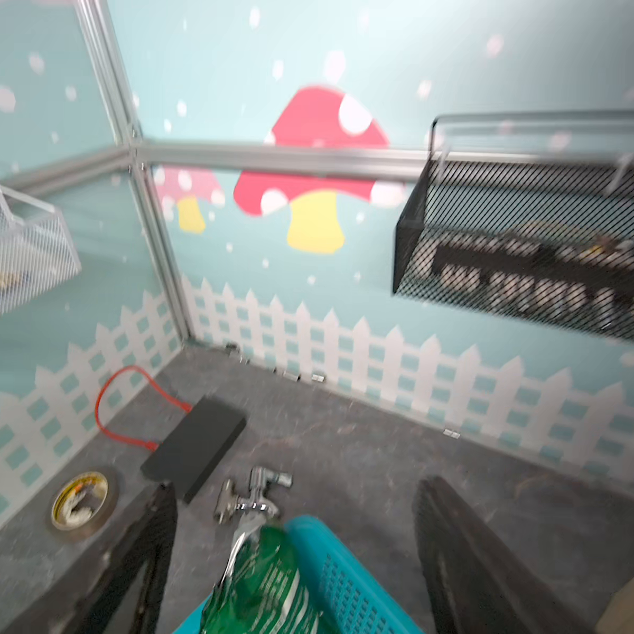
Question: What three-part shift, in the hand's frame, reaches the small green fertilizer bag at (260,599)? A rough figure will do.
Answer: Left 33 millimeters, then down 293 millimeters, then forward 122 millimeters.

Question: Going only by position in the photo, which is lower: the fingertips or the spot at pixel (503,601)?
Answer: The spot at pixel (503,601).

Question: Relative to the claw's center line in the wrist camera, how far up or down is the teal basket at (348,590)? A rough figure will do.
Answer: Down 348 millimeters.

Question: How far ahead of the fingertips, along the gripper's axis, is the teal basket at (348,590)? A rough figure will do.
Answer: About 157 millimeters.

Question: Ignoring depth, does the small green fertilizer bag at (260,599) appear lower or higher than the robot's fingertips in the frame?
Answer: Lower.

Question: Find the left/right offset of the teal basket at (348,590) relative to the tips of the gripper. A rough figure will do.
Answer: Right 59 millimeters.

